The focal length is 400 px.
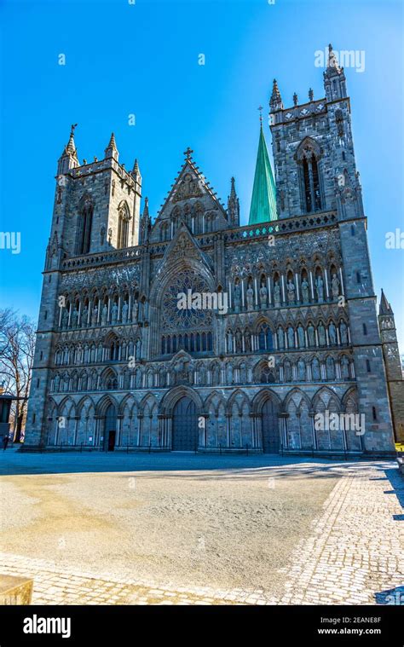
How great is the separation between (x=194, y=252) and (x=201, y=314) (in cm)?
557

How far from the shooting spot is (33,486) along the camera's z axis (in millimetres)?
13328

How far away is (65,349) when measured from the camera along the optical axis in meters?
36.8

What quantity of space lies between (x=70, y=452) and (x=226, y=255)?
21.0 meters

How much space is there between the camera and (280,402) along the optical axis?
2784cm

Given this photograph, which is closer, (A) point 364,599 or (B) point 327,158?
(A) point 364,599

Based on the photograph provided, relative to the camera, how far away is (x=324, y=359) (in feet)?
90.4

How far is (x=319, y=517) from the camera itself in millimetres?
8625

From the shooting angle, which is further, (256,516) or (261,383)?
(261,383)

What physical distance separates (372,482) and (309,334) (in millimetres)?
15004

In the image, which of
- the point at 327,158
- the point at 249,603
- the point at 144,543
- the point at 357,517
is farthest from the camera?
the point at 327,158

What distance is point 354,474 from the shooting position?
17.1 metres

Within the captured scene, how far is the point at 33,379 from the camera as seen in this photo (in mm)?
36406

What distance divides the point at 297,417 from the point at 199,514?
1961 cm

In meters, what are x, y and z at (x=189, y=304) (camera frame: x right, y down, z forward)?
(-1.05, -1.60, 33.78)

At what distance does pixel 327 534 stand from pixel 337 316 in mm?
22475

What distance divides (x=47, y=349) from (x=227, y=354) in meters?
17.5

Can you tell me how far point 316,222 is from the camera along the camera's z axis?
1223 inches

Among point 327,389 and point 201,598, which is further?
point 327,389

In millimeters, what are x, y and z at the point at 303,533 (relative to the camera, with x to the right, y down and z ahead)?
(1894, 3899, 7383)

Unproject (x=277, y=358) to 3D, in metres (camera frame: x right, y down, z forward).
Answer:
(5.47, 2.53, 28.77)

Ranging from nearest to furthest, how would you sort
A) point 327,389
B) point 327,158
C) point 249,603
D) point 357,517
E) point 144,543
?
point 249,603 → point 144,543 → point 357,517 → point 327,389 → point 327,158

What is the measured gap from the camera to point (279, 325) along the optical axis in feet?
96.6
